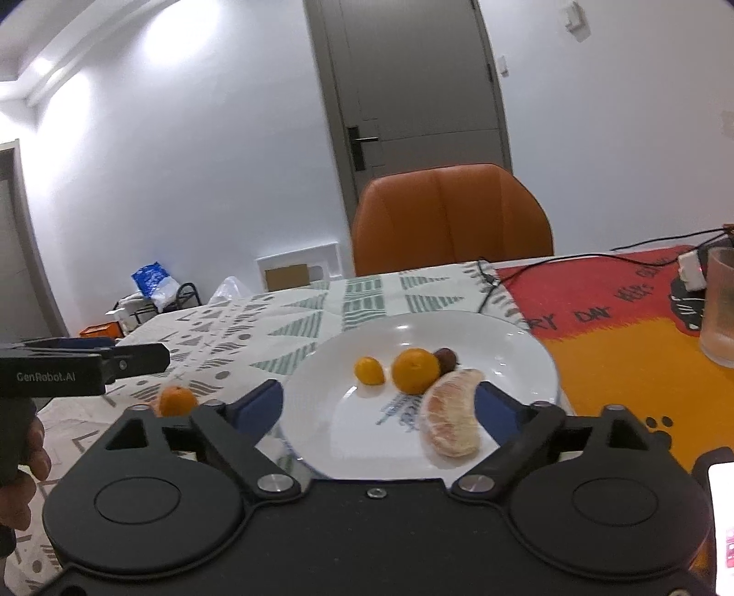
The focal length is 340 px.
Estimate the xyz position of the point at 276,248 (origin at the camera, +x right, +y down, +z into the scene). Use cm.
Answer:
(-53.4, -29.2, 177.0)

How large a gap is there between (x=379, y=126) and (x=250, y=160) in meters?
0.684

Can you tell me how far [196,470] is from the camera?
0.180 ft

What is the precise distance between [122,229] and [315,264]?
1347mm

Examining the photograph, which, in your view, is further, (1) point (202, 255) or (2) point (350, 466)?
(1) point (202, 255)

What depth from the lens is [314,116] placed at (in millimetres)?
1500

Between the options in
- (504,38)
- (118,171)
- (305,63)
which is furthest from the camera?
(118,171)

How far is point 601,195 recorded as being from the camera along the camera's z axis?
0.853 meters

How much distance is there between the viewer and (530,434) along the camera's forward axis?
72 millimetres

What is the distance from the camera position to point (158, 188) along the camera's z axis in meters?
1.637

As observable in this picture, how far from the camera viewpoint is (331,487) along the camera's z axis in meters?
0.056

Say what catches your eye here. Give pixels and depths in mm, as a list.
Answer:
- red-orange mat [633, 321]: 306 mm
- peeled citrus segment [454, 420]: 215 mm
- white plate [505, 335]: 273 mm
- dark brown fruit [446, 359]: 270 mm

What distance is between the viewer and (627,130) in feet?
2.039

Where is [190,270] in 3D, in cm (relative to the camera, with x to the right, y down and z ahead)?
(-111.1, -19.1, 182.9)

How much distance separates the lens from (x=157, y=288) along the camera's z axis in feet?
5.571

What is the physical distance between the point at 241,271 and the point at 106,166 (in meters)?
1.240

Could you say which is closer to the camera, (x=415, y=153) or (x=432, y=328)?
(x=432, y=328)

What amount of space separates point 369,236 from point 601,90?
2.583ft
